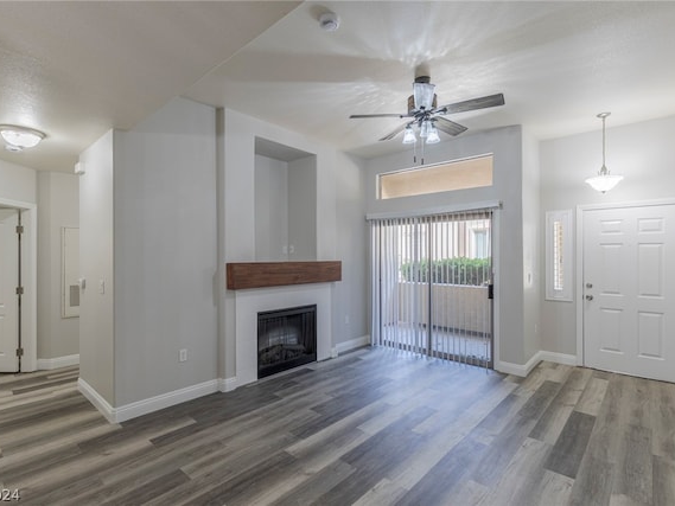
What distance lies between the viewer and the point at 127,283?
3.14 m

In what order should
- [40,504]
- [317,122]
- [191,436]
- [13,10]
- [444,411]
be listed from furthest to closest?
1. [317,122]
2. [444,411]
3. [191,436]
4. [40,504]
5. [13,10]

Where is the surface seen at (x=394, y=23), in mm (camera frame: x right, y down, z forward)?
(378, -1542, 2399)

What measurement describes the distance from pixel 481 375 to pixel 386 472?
7.88 ft

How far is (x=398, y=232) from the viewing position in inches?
214

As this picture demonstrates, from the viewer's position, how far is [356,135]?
4.68m

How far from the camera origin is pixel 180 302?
349cm

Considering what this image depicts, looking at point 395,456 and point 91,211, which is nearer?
point 395,456

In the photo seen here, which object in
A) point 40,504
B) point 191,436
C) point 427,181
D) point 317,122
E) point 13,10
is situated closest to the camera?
point 13,10

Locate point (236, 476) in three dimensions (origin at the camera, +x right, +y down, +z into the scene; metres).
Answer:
(-0.67, 1.49, 2.34)

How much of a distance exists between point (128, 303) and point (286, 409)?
5.74ft

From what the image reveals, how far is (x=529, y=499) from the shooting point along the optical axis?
2.17 m

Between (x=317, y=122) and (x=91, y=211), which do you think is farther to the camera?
(x=317, y=122)

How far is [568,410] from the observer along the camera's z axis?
3423 millimetres

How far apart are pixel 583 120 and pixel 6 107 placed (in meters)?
5.61

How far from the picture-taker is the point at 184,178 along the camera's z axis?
3529 mm

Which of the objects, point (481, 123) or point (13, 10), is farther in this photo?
point (481, 123)

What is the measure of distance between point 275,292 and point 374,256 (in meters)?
1.96

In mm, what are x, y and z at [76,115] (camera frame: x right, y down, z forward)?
(-2107, -1109, 2801)

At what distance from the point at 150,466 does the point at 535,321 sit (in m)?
4.66

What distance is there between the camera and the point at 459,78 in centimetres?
317

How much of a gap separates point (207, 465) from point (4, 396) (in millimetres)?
2921

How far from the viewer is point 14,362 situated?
4.49 m
